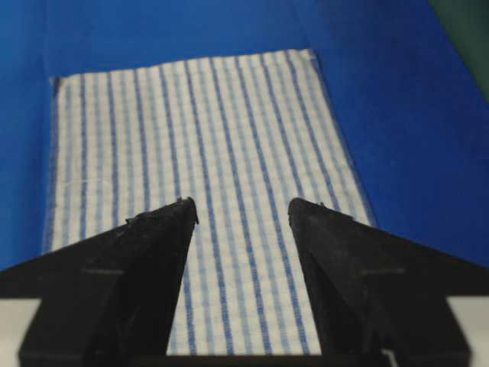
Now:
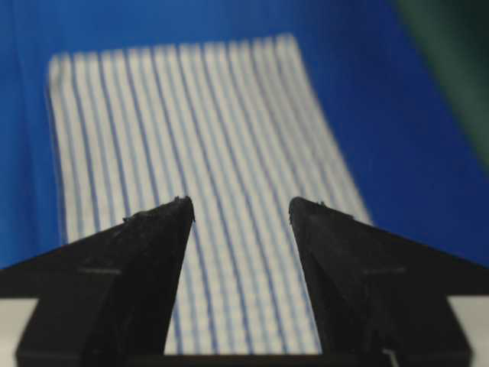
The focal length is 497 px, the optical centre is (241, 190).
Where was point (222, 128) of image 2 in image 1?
[226, 131]
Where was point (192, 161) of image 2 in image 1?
[193, 165]
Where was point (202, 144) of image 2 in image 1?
[203, 148]
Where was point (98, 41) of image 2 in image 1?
[107, 53]
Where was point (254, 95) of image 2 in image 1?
[260, 98]
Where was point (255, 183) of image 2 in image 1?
[256, 186]
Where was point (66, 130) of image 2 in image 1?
[69, 137]
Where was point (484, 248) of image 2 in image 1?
out of view
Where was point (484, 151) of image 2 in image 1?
out of view
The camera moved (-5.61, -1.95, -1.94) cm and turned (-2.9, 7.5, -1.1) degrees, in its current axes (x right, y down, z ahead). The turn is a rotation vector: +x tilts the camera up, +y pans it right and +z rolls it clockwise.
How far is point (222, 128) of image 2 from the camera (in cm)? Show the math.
Same point in image 1: (226, 131)
Lens distortion: small
Without the rotation = (226, 131) rotated by (2.9, -7.5, 1.1) degrees = (161, 103)
Parallax in x = 161 − 222 = -61 px
Pixels from centre = 161 − 241 = -80 px
Depth = (focal length × move right − pixels from centre × move ahead) / parallax = (497 × (-5.61) − (-80) × (-1.94)) / (-61) = (-2788.17 − 155.2) / (-61) = -2943.37 / (-61) = 48.3 cm
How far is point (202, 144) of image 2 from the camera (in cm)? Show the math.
Same point in image 1: (203, 148)
Lens distortion: small
Without the rotation = (203, 148) rotated by (2.9, -7.5, 1.1) degrees = (137, 120)
Parallax in x = 137 − 202 = -65 px
Pixels from centre = 137 − 241 = -104 px
Depth = (focal length × move right − pixels from centre × move ahead) / parallax = (497 × (-5.61) − (-104) × (-1.94)) / (-65) = (-2788.17 − 201.76) / (-65) = -2989.93 / (-65) = 46.0 cm
